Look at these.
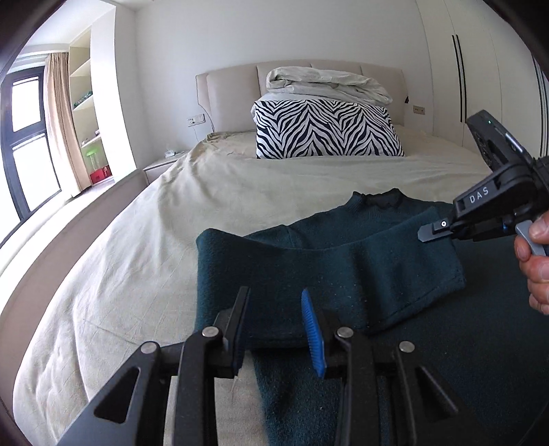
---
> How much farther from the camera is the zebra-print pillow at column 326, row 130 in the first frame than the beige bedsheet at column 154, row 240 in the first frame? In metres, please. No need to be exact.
0.35 m
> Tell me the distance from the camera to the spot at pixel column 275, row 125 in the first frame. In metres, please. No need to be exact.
0.69 m
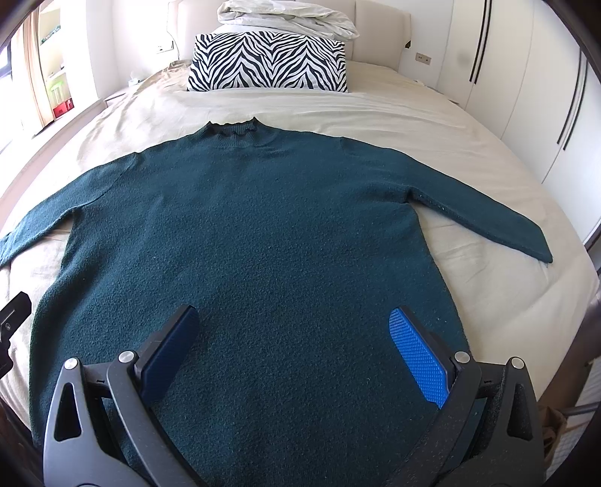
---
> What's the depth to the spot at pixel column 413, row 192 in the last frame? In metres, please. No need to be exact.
0.27 m
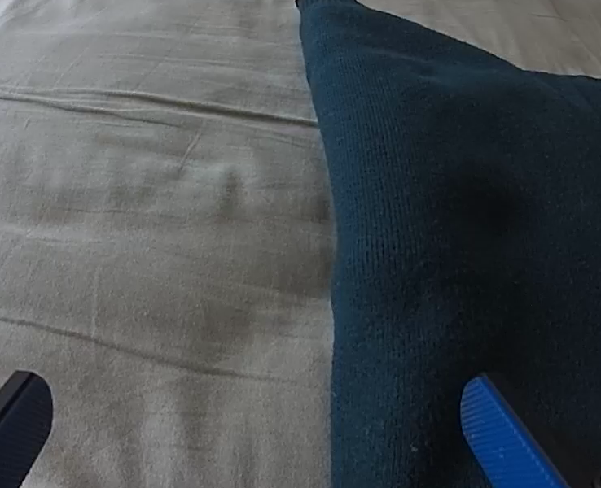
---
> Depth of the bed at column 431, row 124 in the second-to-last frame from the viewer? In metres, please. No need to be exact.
0.52 m
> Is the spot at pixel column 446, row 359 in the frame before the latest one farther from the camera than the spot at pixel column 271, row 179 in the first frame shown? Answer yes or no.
no
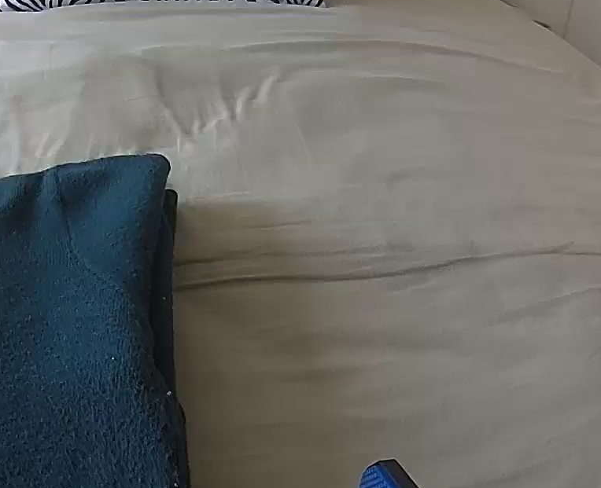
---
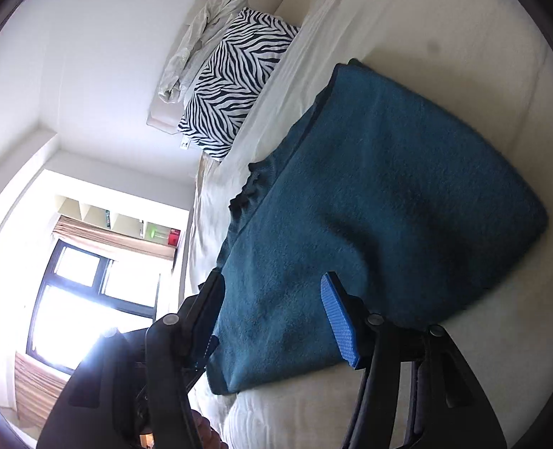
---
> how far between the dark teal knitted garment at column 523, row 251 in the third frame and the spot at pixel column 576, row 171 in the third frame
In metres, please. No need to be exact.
0.06 m
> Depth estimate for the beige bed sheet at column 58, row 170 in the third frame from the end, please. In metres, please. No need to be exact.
0.21 m
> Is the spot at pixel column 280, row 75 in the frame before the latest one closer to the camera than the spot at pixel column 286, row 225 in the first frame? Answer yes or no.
no
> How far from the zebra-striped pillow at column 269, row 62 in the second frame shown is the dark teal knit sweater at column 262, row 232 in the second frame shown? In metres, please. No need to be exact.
0.72 m
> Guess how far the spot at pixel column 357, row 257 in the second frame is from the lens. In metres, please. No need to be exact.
0.23 m
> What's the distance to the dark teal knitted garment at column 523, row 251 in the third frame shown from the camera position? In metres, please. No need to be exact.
0.16 m
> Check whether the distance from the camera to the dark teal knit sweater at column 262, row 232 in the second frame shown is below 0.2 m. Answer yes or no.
no
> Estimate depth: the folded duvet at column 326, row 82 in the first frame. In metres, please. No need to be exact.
0.74 m
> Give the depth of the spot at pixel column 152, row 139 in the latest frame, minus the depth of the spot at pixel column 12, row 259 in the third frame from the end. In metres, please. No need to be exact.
1.59 m
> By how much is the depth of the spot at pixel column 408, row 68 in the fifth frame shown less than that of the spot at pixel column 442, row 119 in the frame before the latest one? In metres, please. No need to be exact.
0.34 m
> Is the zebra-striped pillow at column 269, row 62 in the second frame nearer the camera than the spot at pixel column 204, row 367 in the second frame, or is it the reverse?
the spot at pixel column 204, row 367 in the second frame
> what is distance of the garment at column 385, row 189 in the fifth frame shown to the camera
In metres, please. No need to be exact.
0.12 m
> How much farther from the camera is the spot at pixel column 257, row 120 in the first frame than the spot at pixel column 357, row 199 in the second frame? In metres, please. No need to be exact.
0.45 m
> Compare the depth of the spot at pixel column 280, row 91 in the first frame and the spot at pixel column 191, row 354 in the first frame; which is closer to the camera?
the spot at pixel column 191, row 354 in the first frame
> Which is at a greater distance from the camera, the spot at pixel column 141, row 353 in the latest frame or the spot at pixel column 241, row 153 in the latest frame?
the spot at pixel column 241, row 153 in the latest frame
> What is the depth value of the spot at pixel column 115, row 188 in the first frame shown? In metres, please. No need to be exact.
1.13 m
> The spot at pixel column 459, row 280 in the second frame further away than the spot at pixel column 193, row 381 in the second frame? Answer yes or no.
yes
